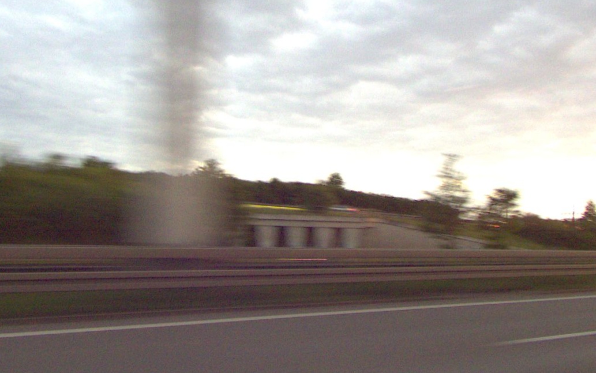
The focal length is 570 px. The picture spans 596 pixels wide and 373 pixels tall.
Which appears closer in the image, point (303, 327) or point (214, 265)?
point (303, 327)

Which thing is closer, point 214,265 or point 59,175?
point 214,265

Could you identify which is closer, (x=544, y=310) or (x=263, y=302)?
(x=263, y=302)

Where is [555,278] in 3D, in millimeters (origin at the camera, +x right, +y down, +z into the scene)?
(8047, 2796, 18469)

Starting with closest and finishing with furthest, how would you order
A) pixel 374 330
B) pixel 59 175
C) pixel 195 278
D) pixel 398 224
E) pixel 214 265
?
pixel 374 330 → pixel 195 278 → pixel 214 265 → pixel 59 175 → pixel 398 224

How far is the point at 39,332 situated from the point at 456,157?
52.8m

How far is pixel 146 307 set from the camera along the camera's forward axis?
32.3 feet

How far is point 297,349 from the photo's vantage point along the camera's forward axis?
7420 mm

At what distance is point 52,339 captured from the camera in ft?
24.5

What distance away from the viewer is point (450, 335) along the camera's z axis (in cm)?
904

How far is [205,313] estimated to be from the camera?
1030 cm

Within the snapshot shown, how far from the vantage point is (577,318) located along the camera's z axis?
1158cm

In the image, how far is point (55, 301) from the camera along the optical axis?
31.3 ft

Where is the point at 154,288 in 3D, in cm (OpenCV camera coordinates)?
(-268, 182, 1032)

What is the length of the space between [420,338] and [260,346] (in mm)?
2646

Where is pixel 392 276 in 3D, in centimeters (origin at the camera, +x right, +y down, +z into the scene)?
(220, 207, 1359)

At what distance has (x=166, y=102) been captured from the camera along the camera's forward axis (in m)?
12.2

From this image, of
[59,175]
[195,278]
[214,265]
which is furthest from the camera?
[59,175]

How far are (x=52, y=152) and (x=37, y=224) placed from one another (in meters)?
13.9

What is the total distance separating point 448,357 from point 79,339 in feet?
16.3

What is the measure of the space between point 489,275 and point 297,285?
612 centimetres

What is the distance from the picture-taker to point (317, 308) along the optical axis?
1180 cm

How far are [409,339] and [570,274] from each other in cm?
1249
